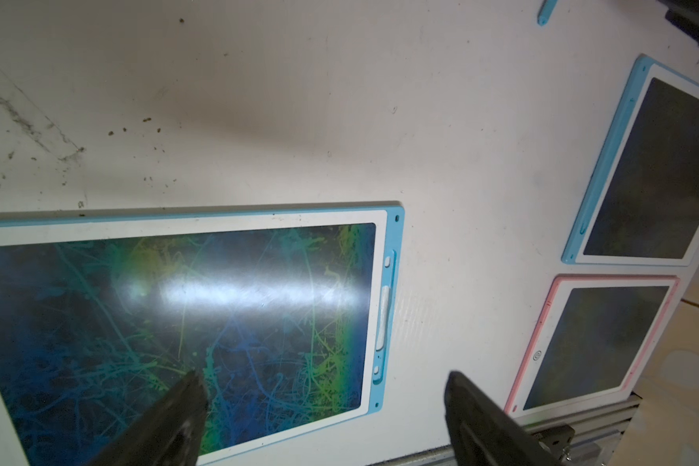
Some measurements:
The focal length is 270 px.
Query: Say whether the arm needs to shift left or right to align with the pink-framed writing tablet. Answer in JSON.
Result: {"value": "right"}
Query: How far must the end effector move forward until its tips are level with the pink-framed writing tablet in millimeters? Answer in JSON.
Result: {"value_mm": 198}
